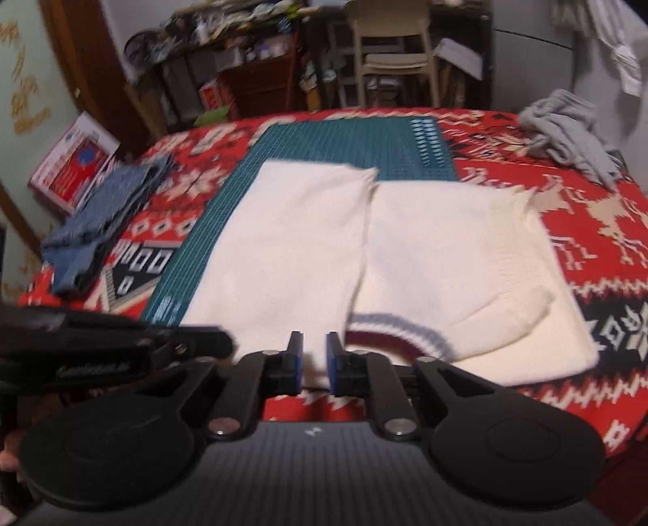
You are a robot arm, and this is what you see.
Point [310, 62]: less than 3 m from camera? Yes
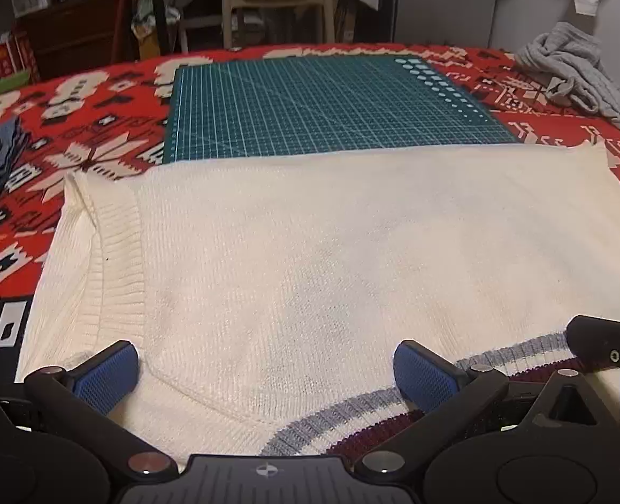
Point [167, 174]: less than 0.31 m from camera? Yes
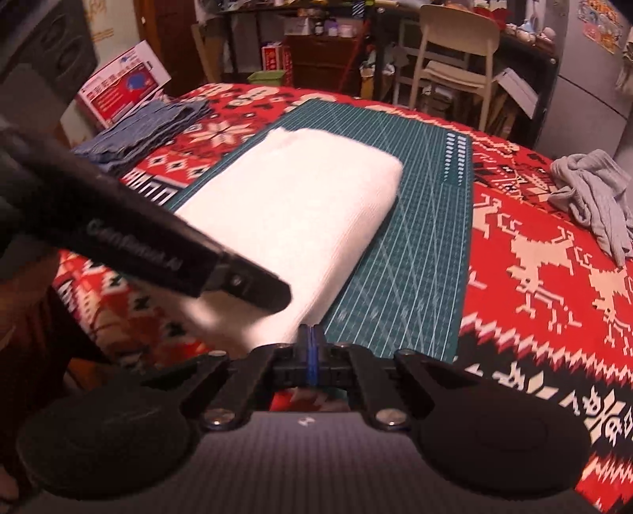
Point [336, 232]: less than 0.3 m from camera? Yes
